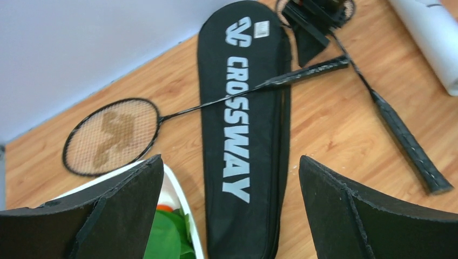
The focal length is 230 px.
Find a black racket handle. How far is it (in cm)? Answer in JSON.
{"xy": [439, 186], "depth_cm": 32.1}
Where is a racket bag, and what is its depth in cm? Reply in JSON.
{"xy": [243, 48], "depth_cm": 59.3}
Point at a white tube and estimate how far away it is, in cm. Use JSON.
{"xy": [431, 24], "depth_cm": 44.7}
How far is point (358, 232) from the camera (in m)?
0.08
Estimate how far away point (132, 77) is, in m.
0.63
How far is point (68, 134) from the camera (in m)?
0.56
